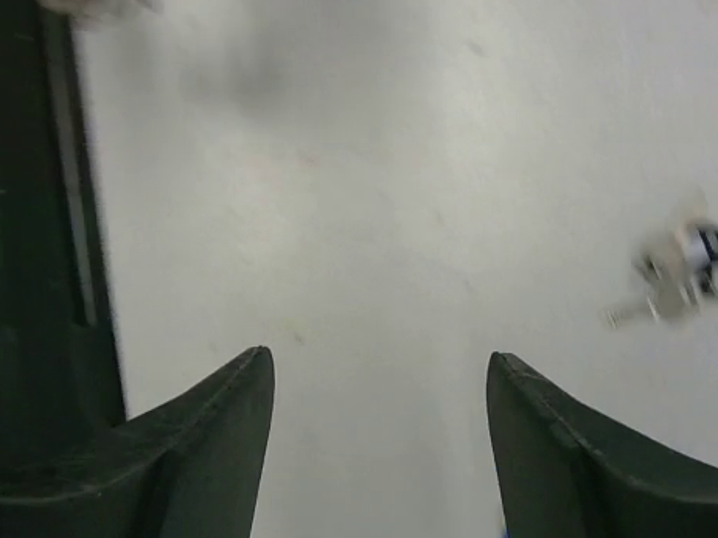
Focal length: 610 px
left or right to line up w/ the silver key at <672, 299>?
right
